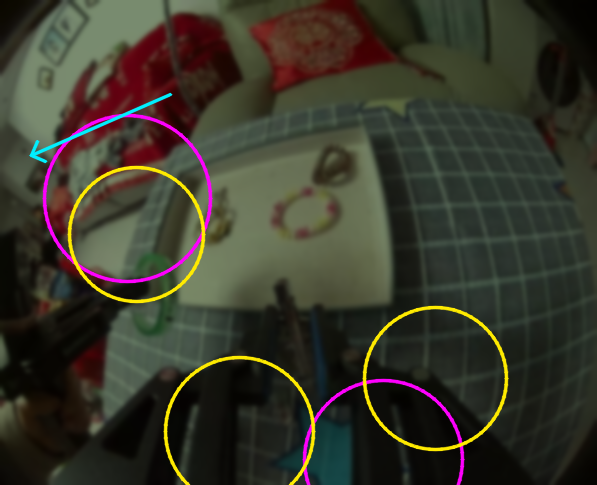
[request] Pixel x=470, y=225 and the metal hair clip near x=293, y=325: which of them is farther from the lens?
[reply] Pixel x=470, y=225 is deeper.
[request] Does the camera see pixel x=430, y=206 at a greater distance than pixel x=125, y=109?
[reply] nope
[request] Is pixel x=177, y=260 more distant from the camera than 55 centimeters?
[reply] nope
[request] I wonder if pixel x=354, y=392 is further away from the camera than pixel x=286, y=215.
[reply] nope
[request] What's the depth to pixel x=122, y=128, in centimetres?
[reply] Close to 91.0 centimeters.
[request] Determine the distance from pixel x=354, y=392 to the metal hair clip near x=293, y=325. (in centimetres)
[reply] Roughly 6.6 centimeters in a straight line.
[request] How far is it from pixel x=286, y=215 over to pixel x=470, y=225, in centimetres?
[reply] Somewhere around 20.5 centimeters.
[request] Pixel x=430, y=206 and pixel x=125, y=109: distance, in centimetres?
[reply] It comes to 189.7 centimeters.
